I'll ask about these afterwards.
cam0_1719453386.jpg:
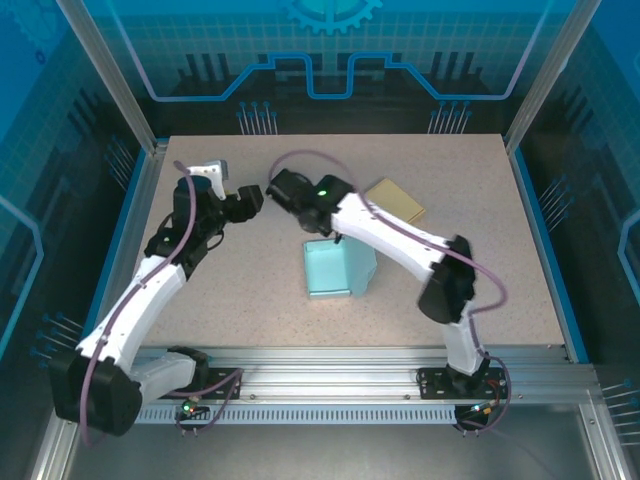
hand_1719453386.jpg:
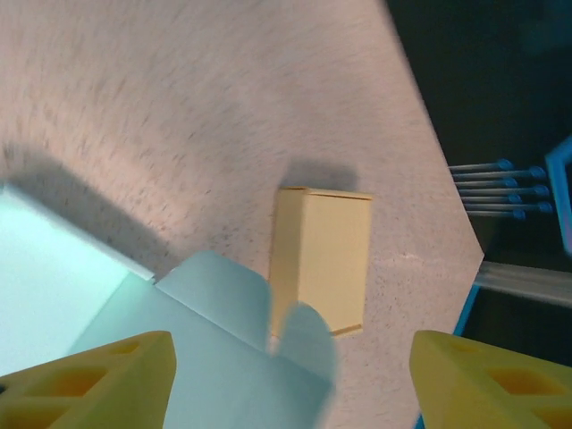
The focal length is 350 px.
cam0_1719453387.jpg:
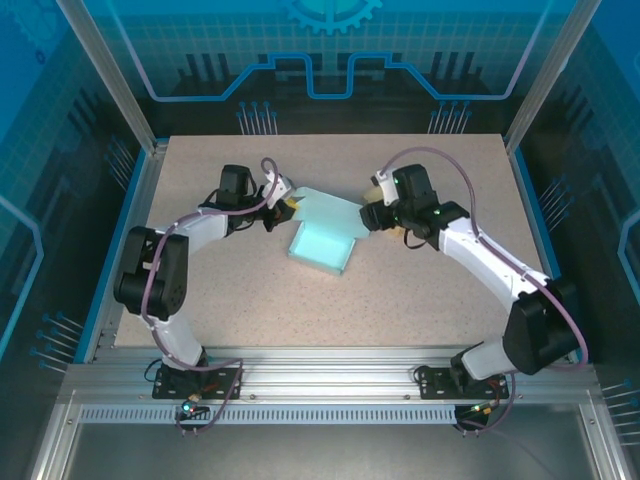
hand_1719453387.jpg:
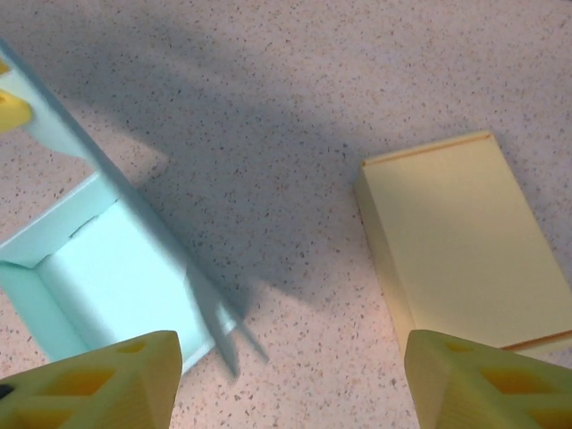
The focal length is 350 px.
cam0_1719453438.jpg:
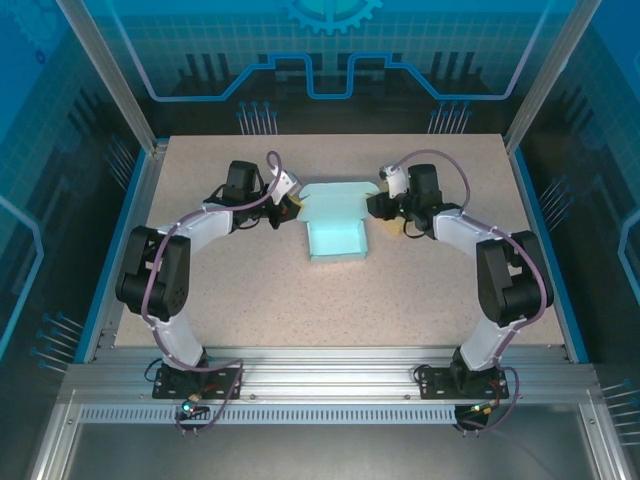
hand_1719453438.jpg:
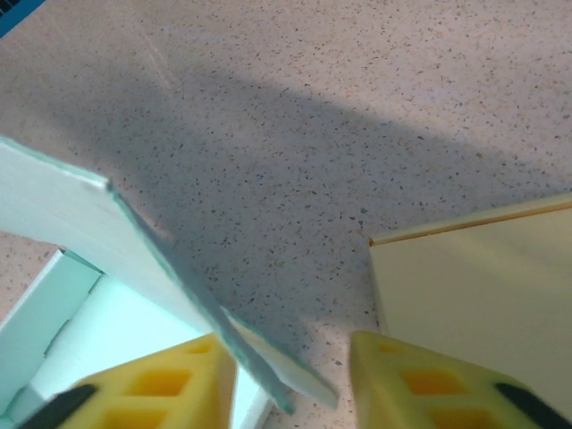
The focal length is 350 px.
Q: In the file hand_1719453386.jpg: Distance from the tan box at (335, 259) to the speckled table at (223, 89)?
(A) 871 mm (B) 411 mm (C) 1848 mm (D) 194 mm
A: (D)
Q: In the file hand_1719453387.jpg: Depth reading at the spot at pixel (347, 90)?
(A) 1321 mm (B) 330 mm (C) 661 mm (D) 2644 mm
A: (B)
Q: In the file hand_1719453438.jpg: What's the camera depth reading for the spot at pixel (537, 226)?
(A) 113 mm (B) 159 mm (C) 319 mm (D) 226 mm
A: (B)
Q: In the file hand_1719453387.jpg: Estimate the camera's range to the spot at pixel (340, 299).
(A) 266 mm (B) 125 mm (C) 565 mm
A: (A)
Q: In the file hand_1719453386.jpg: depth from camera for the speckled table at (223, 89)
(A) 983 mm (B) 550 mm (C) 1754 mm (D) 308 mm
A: (D)
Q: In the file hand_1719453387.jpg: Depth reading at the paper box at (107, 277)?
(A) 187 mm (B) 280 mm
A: (B)
